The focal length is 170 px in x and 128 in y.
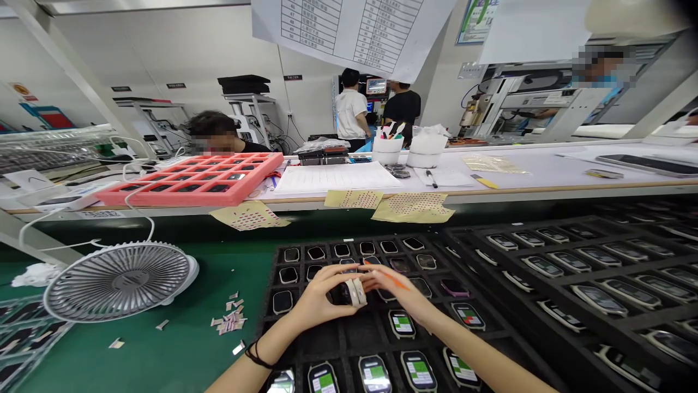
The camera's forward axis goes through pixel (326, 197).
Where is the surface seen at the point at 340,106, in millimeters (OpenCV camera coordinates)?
(150, -1326, 1897)

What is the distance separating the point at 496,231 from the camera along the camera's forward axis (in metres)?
0.440

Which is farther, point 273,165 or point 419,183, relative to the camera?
point 273,165

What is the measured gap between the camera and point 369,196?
1.248 ft

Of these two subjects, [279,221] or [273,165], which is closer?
[279,221]

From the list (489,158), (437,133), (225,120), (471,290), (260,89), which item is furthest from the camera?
(260,89)

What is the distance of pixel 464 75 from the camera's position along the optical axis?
2.246m

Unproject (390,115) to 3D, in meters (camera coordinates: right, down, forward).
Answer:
(0.679, -1.173, 1.855)

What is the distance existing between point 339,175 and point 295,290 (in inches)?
14.92

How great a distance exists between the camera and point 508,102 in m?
1.002

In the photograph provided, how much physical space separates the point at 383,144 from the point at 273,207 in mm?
403

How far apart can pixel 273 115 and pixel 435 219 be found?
320.9 centimetres

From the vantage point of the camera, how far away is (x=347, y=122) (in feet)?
6.348

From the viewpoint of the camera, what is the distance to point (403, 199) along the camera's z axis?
0.390 metres

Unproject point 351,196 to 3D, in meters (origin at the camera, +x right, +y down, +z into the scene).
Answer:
(0.053, -0.002, 0.377)

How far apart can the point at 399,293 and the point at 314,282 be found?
131 millimetres

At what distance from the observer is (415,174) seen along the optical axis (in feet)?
1.548

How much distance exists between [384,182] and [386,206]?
0.266 ft

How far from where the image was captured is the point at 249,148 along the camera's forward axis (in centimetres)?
118.1

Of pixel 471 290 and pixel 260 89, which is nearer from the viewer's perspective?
pixel 471 290

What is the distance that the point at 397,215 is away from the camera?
42.9 centimetres

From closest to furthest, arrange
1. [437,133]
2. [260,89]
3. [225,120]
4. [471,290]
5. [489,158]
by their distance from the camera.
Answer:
[471,290], [437,133], [489,158], [225,120], [260,89]

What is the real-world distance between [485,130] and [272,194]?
1647mm
